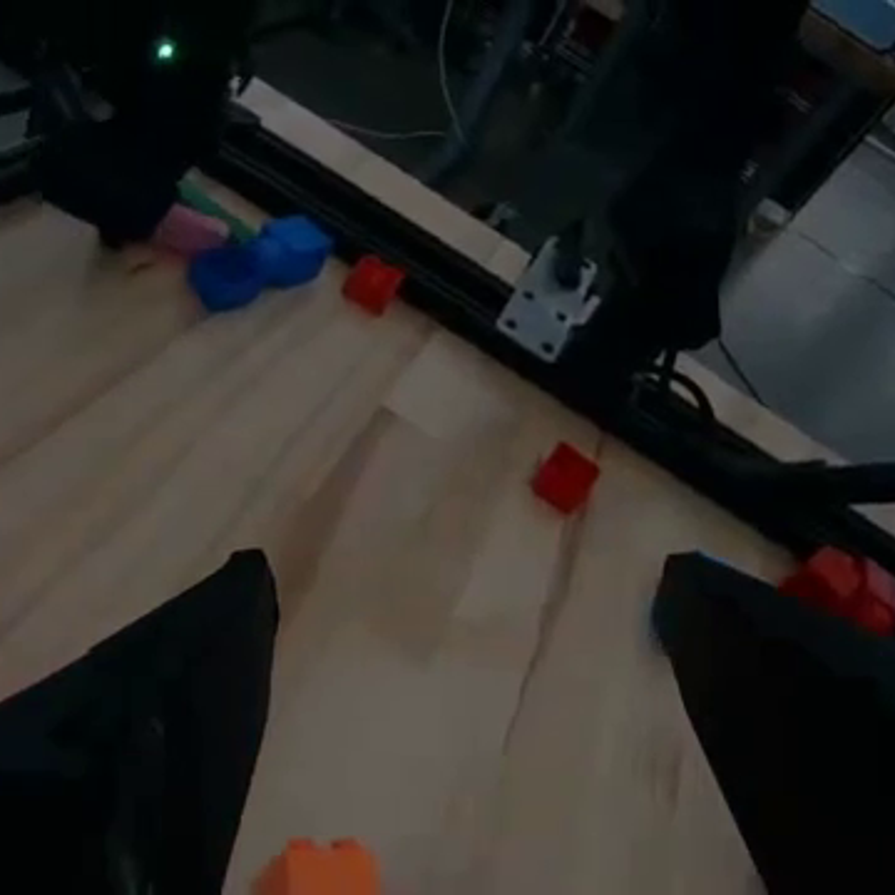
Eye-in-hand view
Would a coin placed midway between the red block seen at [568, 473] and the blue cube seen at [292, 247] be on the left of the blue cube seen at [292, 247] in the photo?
No

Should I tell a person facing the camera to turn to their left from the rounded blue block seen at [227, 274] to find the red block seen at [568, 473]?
Yes

